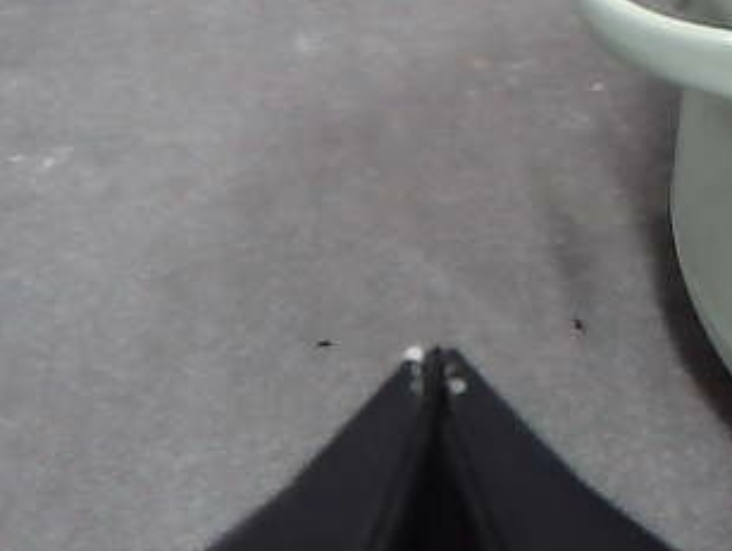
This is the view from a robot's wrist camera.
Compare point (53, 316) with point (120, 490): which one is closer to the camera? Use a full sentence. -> Weighing point (53, 316) against point (120, 490) for camera distance, the nearer is point (120, 490).
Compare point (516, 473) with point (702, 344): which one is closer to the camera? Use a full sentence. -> Weighing point (516, 473) against point (702, 344) for camera distance, the nearer is point (516, 473).
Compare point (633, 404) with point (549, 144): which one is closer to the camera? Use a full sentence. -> Weighing point (633, 404) against point (549, 144) for camera distance, the nearer is point (633, 404).
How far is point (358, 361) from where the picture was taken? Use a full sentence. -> The z-distance from the camera to point (358, 361) is 30.7 cm.
